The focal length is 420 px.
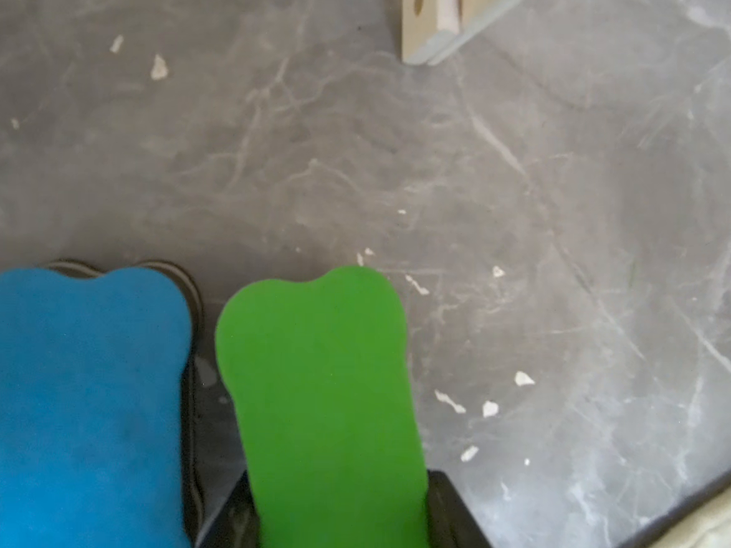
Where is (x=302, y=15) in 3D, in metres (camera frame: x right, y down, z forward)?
(-0.015, -0.059, 0.098)

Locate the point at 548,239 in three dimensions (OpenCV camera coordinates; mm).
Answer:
(52, -10, 124)

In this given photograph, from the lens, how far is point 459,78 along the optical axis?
0.363 ft

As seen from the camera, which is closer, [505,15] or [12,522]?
[12,522]

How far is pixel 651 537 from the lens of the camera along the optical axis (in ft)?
0.49

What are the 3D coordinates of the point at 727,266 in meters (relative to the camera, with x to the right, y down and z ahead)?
(0.117, -0.002, 0.144)

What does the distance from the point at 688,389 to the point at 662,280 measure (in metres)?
0.04

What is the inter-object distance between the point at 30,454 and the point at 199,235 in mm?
52

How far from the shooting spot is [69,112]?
0.09m

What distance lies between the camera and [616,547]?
0.15 m

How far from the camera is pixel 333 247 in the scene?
10.7 cm

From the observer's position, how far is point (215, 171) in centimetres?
9.7

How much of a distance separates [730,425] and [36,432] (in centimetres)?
20.3

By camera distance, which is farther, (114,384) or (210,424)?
(210,424)

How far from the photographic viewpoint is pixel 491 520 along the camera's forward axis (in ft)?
0.43

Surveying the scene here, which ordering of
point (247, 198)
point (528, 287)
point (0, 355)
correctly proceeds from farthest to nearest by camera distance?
point (528, 287), point (247, 198), point (0, 355)

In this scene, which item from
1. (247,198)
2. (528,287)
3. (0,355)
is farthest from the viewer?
(528,287)

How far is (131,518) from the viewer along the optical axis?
0.274 ft

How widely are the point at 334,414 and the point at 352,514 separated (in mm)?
16

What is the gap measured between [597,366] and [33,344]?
14.7 centimetres

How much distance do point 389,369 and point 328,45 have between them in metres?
0.07

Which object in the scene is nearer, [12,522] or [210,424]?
[12,522]

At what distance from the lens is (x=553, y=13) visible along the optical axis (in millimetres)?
116
